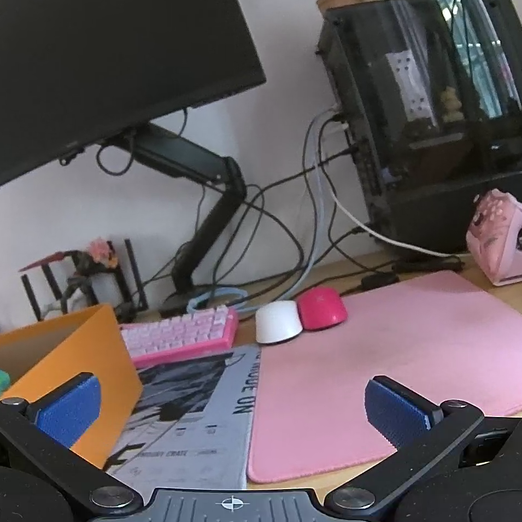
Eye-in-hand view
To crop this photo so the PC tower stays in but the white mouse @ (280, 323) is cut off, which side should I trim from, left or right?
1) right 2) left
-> 2) left
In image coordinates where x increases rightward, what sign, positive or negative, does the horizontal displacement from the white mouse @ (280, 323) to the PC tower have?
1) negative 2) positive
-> 2) positive
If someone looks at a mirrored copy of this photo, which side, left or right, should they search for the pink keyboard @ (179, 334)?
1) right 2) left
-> 1) right
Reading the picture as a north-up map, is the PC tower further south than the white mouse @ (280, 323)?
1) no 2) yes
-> 1) no
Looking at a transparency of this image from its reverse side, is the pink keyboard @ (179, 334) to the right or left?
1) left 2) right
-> 2) right
